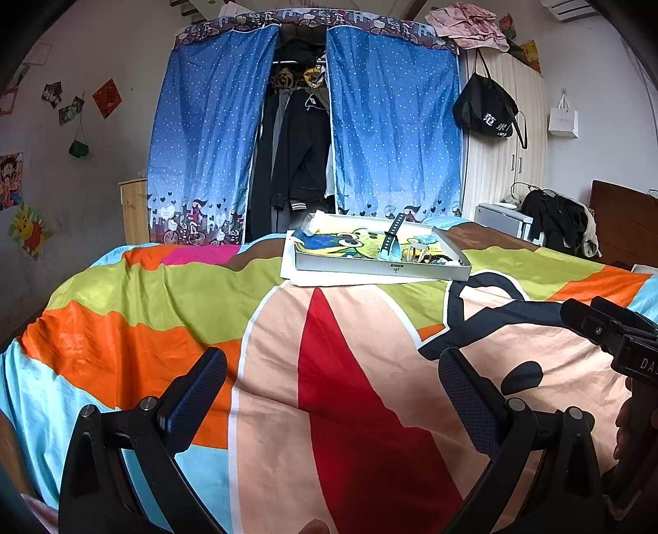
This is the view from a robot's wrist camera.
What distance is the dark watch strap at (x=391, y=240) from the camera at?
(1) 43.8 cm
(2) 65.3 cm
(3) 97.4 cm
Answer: 1
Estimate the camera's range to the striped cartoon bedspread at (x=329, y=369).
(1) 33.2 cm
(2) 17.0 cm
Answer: 1
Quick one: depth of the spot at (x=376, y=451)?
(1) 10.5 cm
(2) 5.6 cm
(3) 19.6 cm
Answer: 3
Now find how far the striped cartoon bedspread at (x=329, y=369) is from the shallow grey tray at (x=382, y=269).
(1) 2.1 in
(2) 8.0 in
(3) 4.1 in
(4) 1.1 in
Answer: 2
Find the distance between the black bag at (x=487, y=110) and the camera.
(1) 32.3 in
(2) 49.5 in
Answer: 1
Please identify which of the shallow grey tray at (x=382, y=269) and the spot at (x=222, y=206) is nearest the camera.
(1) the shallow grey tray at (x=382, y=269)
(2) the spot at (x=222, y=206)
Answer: 1
